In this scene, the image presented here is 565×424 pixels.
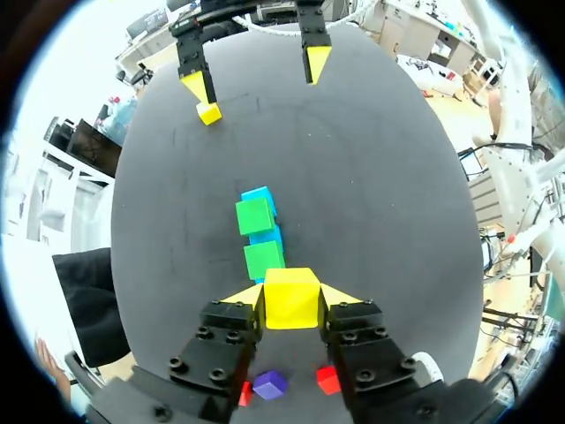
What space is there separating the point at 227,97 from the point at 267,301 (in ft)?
1.104

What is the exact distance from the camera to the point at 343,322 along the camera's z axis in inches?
2.54

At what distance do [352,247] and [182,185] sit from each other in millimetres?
254

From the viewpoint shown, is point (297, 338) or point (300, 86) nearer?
point (297, 338)

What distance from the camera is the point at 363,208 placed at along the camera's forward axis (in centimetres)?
21.9

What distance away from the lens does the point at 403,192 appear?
21.9 centimetres

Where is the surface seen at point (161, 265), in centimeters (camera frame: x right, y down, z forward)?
(-19.2, 7.3, 22.1)

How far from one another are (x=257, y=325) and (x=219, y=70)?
47.1 centimetres

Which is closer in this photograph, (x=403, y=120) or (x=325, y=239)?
(x=325, y=239)

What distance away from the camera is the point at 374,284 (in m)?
0.199

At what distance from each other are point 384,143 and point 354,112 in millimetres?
70

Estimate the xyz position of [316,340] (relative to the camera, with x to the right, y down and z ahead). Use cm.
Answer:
(3.1, 15.3, 19.0)

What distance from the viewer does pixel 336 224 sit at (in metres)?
0.217

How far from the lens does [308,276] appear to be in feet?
0.362

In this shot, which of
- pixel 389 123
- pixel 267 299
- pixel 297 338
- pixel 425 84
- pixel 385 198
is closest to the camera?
pixel 267 299

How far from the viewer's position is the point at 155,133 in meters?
0.277

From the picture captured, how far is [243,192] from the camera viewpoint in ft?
0.768
